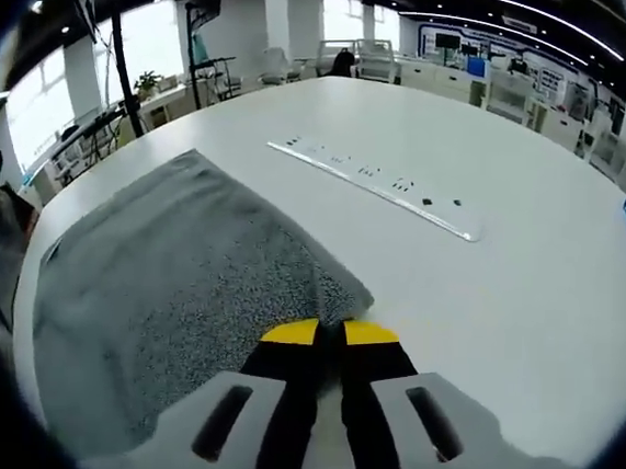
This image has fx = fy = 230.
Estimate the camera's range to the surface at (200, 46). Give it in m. It's 1.153 m away.
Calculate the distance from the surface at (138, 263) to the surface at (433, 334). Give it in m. The distance is about 0.232 m.
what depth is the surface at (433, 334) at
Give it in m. Looks like 0.118 m.
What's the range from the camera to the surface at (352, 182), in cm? Around 23.5 cm.
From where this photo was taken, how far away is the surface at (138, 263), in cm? Roughly 16.0 cm.
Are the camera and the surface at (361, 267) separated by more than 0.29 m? No
